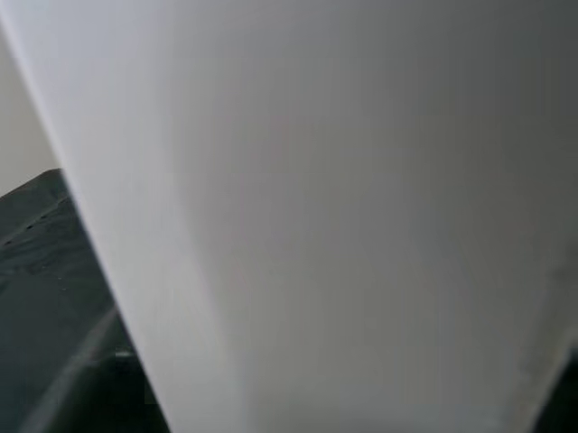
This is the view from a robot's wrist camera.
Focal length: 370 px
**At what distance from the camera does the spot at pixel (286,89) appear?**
About 0.119 meters from the camera.

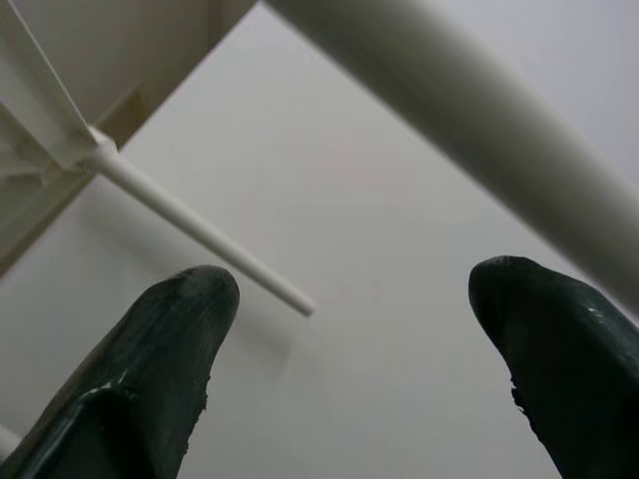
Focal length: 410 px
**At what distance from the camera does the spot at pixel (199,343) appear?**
About 0.075 meters from the camera.

